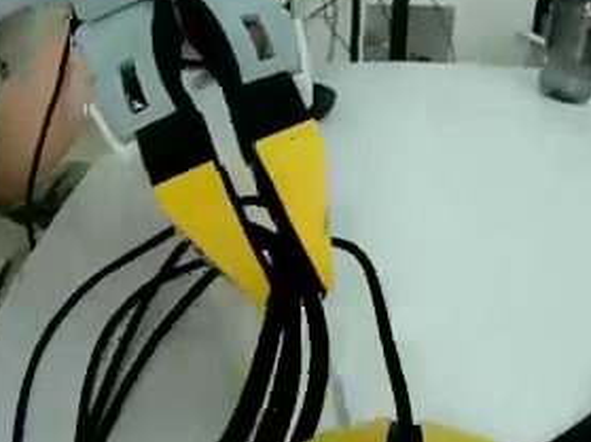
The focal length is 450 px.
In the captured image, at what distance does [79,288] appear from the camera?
9.66 inches

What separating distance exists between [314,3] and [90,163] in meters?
1.659

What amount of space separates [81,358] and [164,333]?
0.157 ft

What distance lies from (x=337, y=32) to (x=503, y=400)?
6.046ft

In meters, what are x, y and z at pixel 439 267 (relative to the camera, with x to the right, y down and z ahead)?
(0.079, 0.026, 0.237)

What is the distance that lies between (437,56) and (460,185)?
5.908 feet

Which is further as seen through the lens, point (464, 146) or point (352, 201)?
point (464, 146)

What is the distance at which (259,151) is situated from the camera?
144 millimetres

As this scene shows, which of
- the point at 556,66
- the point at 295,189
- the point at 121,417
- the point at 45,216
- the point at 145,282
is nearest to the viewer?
the point at 295,189

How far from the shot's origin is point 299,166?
0.482 feet

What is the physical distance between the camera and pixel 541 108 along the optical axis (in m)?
0.425

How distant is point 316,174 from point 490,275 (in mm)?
134

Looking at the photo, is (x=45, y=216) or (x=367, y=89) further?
(x=367, y=89)

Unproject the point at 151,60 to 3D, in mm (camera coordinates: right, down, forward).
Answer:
(-48, -49, 132)

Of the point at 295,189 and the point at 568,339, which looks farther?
the point at 568,339

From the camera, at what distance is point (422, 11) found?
1.777 metres

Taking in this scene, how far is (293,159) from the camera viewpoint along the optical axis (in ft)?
0.480

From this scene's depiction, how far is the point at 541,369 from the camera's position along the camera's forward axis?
0.173m

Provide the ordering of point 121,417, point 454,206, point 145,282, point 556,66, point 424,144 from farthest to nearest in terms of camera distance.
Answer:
point 556,66
point 424,144
point 454,206
point 145,282
point 121,417

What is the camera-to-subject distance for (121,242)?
0.281 m

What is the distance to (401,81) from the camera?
19.76 inches

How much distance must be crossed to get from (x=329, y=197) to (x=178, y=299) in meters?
0.128

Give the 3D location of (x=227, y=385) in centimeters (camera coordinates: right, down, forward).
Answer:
(-3.3, 7.1, 18.8)
